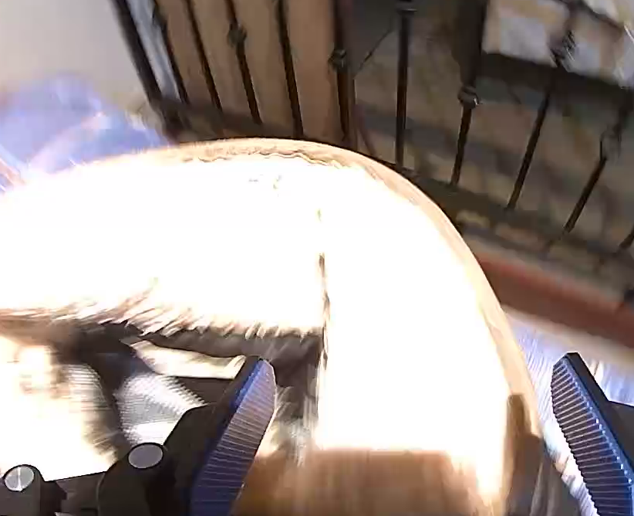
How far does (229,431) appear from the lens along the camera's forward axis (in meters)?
0.091

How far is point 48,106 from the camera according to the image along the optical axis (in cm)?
58.0

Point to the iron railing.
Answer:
(402, 42)

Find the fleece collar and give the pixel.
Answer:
[230,235]

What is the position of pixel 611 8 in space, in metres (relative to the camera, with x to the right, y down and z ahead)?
(0.608, -0.543, 0.768)

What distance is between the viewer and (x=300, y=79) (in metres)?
0.890

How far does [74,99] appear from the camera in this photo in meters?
0.585

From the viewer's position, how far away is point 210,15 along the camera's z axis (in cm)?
87.0

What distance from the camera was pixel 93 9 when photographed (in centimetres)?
88.4

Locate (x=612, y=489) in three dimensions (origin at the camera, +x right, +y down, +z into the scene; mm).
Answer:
(52, 44, 67)

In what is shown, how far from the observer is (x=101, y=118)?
1.822 feet

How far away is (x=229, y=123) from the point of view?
3.629 ft
